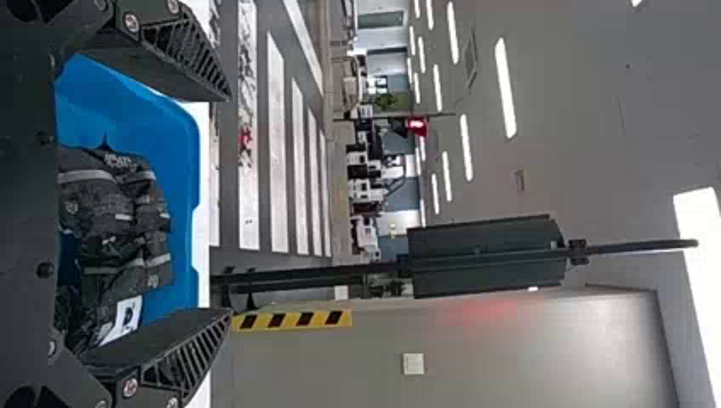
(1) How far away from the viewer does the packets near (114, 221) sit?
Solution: Roughly 33.8 cm.
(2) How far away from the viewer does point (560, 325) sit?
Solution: Roughly 226.5 cm.
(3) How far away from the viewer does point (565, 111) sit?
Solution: Roughly 327.1 cm.
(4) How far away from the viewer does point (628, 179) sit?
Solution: Roughly 248.1 cm.
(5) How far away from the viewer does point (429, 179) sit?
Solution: Roughly 802.2 cm.
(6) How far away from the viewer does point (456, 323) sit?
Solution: Roughly 232.0 cm.
